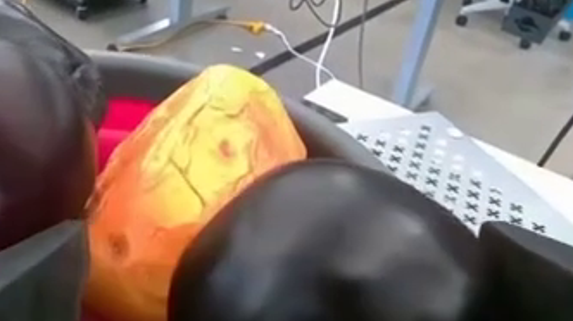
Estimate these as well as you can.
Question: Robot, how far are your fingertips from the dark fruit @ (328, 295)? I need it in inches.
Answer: The Euclidean distance from the gripper fingertips to the dark fruit @ (328, 295) is 1.0 inches.

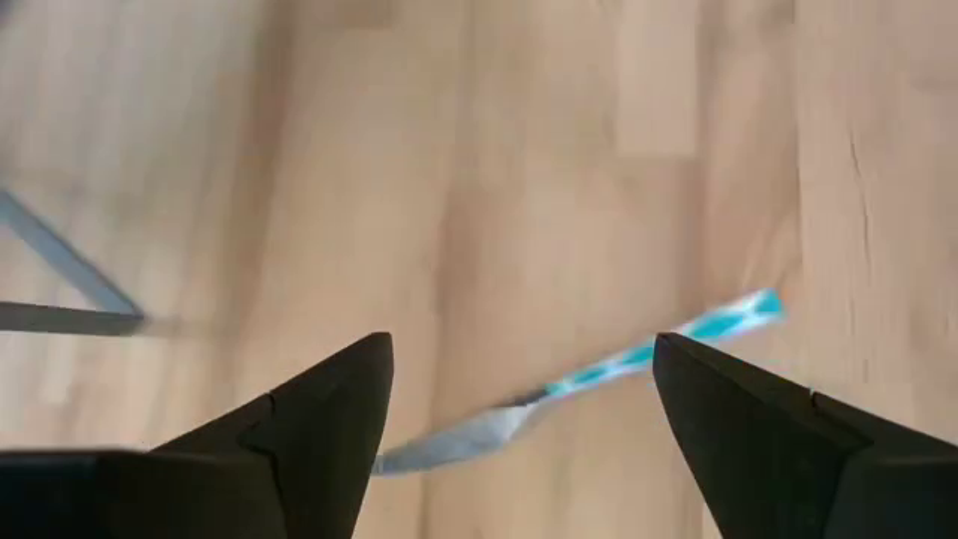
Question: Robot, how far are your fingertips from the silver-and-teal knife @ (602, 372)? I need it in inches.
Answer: The Euclidean distance from the gripper fingertips to the silver-and-teal knife @ (602, 372) is 5.7 inches.

